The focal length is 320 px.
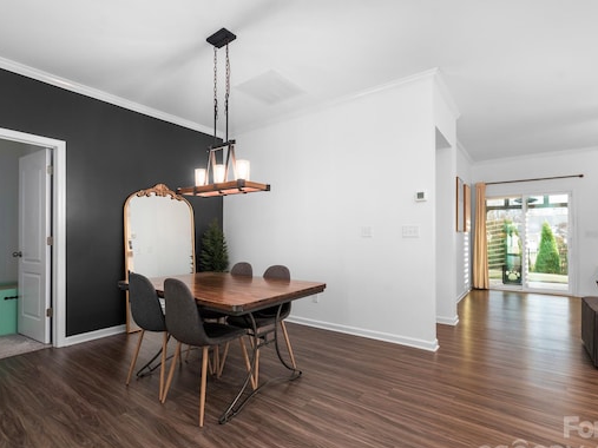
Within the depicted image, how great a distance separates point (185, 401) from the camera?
7.52ft

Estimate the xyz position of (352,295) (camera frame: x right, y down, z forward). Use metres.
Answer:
(0.64, 0.86, 3.81)

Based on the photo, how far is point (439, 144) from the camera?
4087mm

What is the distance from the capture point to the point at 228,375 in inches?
106

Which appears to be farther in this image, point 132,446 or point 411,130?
point 411,130

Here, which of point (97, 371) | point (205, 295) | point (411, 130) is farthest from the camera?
point (411, 130)

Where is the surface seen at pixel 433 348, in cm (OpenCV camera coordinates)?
(139, 128, 321)

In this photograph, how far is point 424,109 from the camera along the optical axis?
10.9ft

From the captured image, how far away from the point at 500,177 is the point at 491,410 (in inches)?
243

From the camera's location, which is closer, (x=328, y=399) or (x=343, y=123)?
(x=328, y=399)

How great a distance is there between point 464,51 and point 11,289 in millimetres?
5638

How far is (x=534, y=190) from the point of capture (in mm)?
6493

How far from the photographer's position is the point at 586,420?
196 centimetres

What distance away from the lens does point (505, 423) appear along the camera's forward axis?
1.93m

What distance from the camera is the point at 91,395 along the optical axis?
2379mm

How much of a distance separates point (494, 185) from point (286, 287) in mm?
6360

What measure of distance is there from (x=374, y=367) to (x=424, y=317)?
0.82 metres

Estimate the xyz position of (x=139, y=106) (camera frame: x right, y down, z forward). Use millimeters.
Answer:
(-2047, -1509, 4243)

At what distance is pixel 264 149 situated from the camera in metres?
4.80

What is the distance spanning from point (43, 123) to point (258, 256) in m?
2.92

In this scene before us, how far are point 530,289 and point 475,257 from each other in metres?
1.19

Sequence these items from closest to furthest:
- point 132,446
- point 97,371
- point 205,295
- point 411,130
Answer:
1. point 132,446
2. point 205,295
3. point 97,371
4. point 411,130
